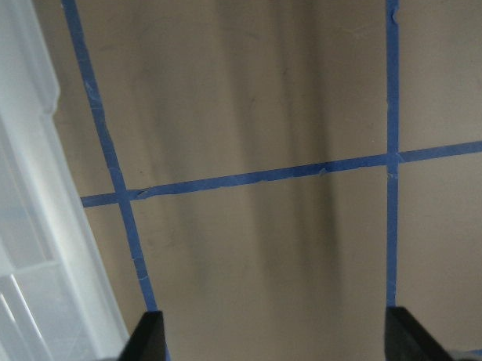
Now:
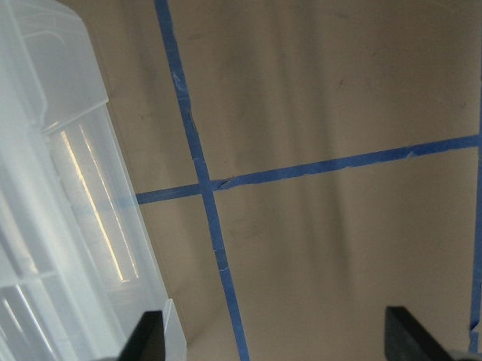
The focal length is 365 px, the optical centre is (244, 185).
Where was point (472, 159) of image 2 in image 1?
[381, 177]
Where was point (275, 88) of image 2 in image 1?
[188, 102]
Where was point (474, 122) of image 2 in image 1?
[382, 142]
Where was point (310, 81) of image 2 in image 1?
[223, 97]
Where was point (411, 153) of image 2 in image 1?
[323, 169]
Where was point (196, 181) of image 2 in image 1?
[112, 190]
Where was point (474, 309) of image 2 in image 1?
hidden
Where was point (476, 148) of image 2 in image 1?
[385, 166]
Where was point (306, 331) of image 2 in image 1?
[228, 339]
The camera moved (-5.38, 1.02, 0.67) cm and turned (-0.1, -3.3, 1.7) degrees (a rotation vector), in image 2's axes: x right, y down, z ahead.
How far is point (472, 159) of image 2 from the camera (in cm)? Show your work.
Same point in image 1: (381, 177)
Lens distortion: small
Corrected for the turn = (381, 177) rotated by (0.1, 3.3, -1.7) degrees = (405, 172)
Shift in x = 405 − 472 = -67 px
Pixels from centre = 405 − 244 = 161 px
Depth = (focal length × move right − pixels from centre × move ahead) / shift = (365 × (-5.38) − 161 × 0.67) / (-67) = (-1963.7 − 107.87) / (-67) = -2071.57 / (-67) = 30.9 cm
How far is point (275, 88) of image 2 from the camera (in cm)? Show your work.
Same point in image 1: (188, 102)
Lens distortion: small
Corrected for the turn = (188, 102) rotated by (0.1, 3.3, -1.7) degrees = (207, 103)
Shift in x = 207 − 275 = -68 px
Pixels from centre = 207 − 244 = -37 px
Depth = (focal length × move right − pixels from centre × move ahead) / shift = (365 × (-5.38) − (-37) × 0.67) / (-68) = (-1963.7 − (-24.79)) / (-68) = -1938.91 / (-68) = 28.5 cm
